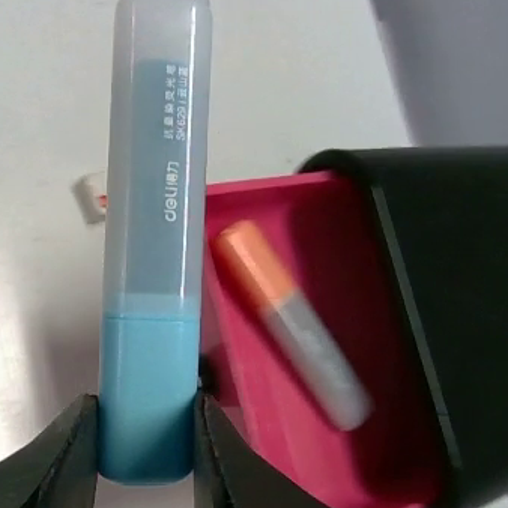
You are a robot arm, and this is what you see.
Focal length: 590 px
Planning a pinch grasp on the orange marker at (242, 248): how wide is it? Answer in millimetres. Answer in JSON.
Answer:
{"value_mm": 23}
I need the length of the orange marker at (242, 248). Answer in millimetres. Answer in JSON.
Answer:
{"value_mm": 117}
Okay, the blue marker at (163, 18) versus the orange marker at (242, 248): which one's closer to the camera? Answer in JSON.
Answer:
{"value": "blue marker"}
